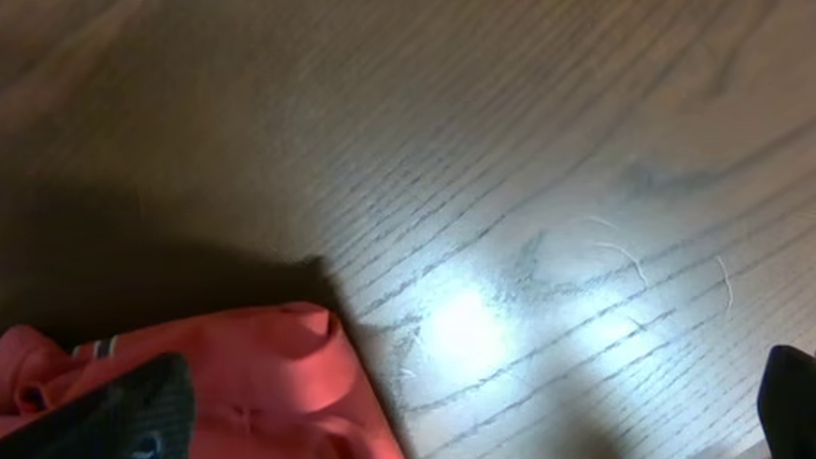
The left-right offset of the red cloth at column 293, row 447 with respect to the end effector is 84 millimeters to the left.
The remaining forward travel before the fingers are even with the red cloth is 121 millimeters.
